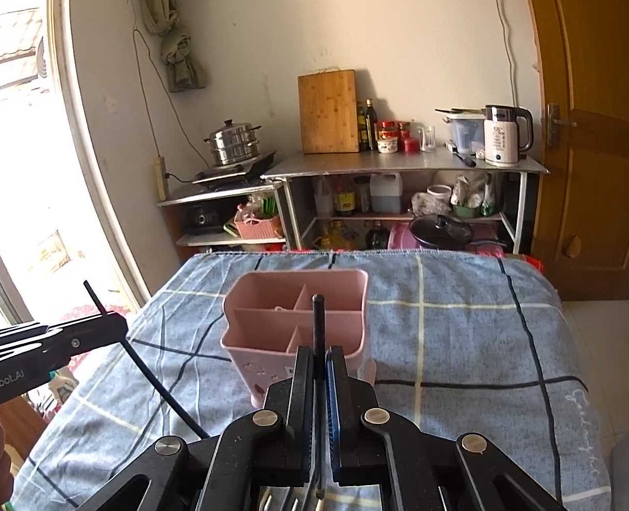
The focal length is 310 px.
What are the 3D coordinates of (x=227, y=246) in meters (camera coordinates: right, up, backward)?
(-0.496, 0.057, -1.741)

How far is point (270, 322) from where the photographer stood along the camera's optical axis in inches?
12.87

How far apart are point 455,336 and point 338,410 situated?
1.207ft

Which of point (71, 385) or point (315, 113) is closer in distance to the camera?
point (71, 385)

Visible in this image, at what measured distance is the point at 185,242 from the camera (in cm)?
164.5

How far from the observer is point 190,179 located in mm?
1742

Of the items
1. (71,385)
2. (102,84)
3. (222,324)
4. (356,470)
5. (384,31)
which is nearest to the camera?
(356,470)

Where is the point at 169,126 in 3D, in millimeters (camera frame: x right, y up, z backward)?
(-817, 740, -1529)

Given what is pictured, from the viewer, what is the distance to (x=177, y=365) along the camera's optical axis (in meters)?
0.424

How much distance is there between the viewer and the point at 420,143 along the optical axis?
139.0 centimetres

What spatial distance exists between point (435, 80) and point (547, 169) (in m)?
0.714

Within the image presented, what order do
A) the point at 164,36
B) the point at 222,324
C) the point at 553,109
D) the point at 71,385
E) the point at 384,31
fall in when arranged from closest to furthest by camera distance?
the point at 222,324, the point at 553,109, the point at 71,385, the point at 384,31, the point at 164,36

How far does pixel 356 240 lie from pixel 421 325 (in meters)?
1.351

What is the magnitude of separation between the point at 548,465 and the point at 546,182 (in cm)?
126.7

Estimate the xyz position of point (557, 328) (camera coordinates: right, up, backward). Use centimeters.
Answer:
(35.8, -10.0, -34.7)

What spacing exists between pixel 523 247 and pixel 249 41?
1.788 metres

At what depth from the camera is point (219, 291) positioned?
600 millimetres

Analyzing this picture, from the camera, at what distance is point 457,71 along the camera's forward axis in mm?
1236

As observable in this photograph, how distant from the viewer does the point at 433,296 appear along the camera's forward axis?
47.8 cm

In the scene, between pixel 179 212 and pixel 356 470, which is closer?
pixel 356 470

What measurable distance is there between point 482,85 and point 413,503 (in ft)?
5.574

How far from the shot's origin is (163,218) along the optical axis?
157.1 centimetres

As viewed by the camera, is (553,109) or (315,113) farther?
(315,113)
